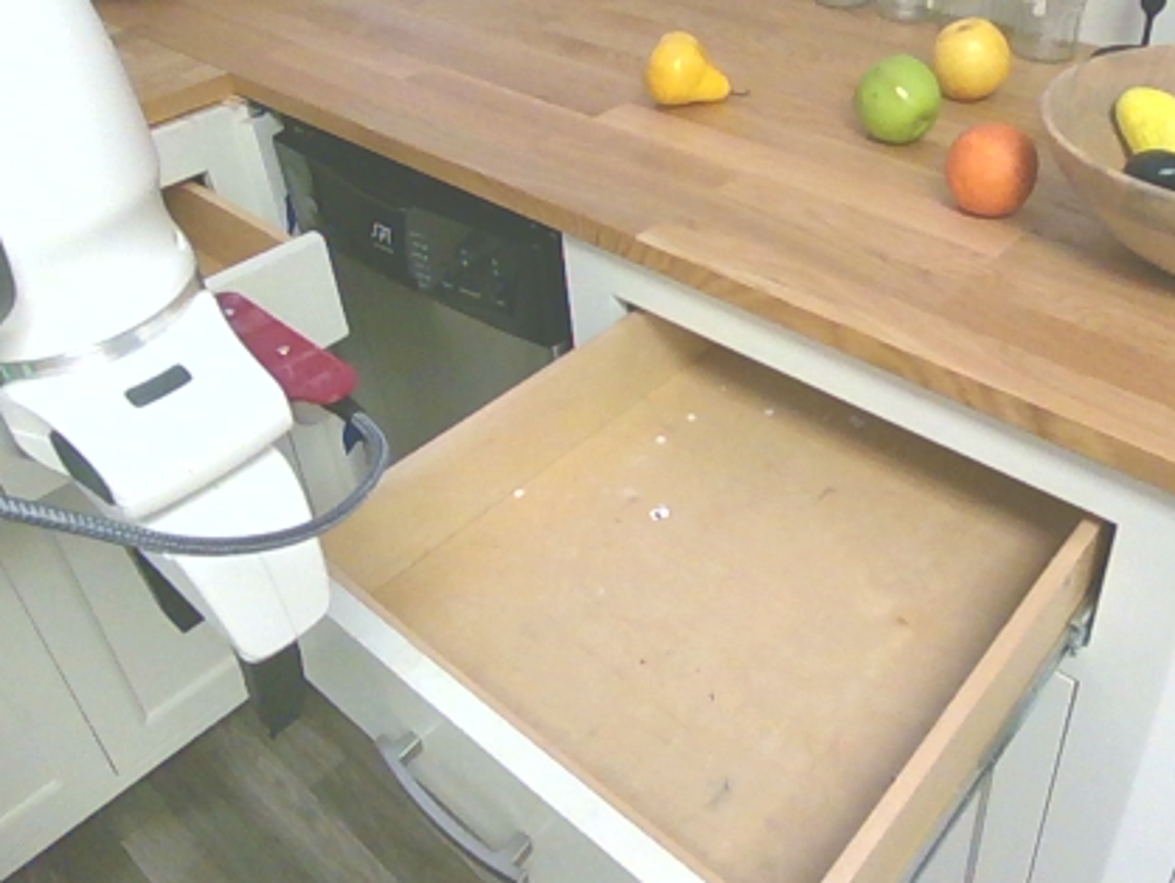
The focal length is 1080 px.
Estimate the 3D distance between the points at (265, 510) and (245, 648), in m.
0.05
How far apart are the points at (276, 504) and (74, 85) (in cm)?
15.9
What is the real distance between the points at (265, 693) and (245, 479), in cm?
13.8
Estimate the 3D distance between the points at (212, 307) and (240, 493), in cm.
7.7
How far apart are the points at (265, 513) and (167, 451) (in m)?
0.04
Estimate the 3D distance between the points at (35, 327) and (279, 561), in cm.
11.6
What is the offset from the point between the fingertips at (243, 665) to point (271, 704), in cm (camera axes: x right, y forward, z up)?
3.3, -4.5, -0.2
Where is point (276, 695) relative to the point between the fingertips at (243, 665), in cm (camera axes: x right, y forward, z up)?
3.5, -4.5, 0.2
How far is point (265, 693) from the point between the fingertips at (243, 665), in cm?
6.2
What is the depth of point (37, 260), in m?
0.36
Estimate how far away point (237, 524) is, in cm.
38.7
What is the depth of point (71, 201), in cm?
35.5
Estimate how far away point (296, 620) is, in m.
0.41
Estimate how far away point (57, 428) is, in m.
0.37
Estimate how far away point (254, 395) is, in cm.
39.4
